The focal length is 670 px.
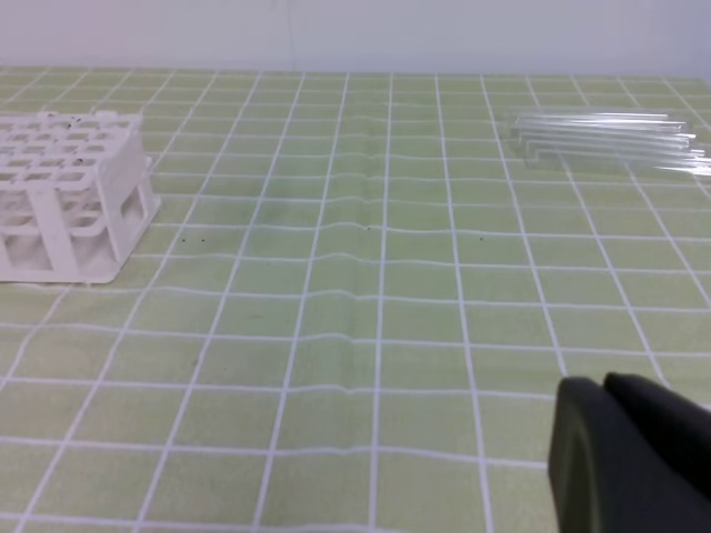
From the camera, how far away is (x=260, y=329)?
1.207ft

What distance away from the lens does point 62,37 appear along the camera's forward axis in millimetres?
750

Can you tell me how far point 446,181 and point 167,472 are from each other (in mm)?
319

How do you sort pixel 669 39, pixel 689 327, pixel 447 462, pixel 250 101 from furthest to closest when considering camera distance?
pixel 669 39 → pixel 250 101 → pixel 689 327 → pixel 447 462

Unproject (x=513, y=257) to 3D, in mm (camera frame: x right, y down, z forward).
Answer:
(108, -19, 428)

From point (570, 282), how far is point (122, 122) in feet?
0.997

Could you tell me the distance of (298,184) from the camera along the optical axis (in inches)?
20.25

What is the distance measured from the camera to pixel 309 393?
0.327 meters

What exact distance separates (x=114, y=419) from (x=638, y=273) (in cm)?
30.9

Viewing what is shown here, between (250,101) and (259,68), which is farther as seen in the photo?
(259,68)

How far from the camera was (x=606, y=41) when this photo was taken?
720mm

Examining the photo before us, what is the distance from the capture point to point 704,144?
0.578 m

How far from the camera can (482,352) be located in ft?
1.152

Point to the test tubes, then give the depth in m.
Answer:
(604,138), 0.587 m

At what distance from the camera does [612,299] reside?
0.391 meters

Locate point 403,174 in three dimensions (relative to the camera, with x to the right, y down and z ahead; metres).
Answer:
(0.047, -0.087, 0.527)

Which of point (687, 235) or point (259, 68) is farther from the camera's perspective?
point (259, 68)

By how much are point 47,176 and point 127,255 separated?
0.214 feet
